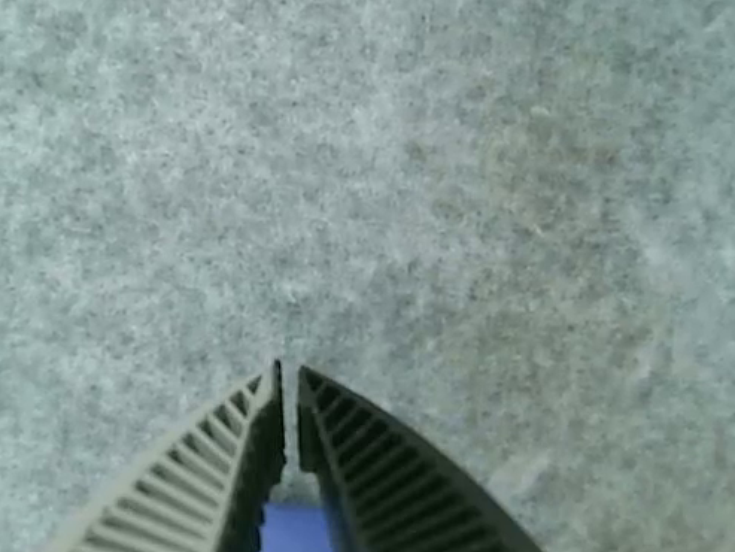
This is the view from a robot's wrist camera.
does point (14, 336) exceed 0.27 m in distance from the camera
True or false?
false
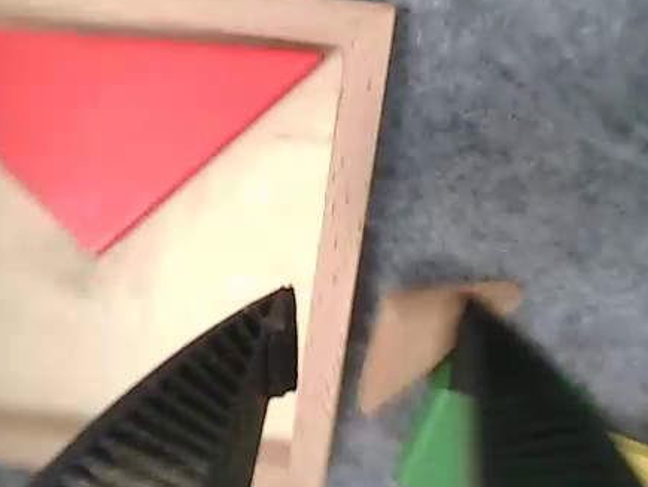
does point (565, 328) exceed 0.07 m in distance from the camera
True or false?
true
